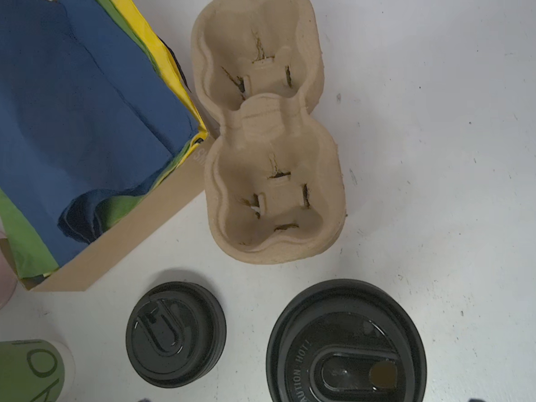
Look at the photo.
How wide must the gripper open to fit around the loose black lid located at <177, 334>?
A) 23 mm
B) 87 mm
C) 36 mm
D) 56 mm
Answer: B
